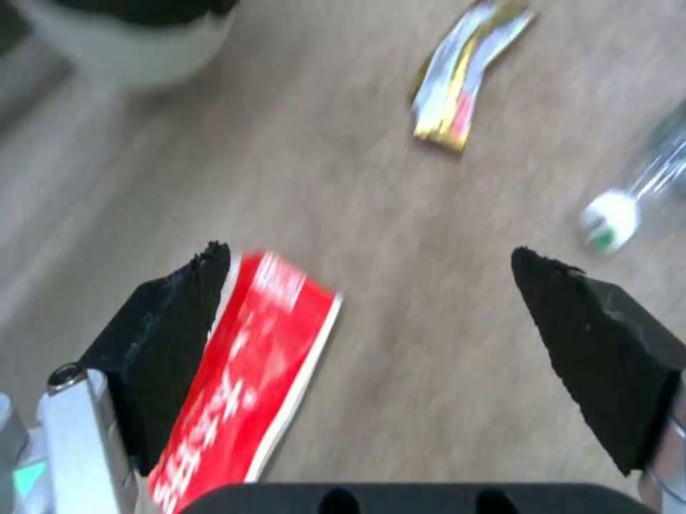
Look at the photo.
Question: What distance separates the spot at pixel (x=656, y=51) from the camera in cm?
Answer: It's 34.0 cm away.

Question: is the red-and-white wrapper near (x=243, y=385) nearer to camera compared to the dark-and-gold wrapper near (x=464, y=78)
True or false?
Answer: True.

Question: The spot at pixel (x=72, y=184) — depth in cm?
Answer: It's 38.1 cm away.

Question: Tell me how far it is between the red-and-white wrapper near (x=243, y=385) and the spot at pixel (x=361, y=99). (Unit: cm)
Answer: Best guess: 24.7 cm.

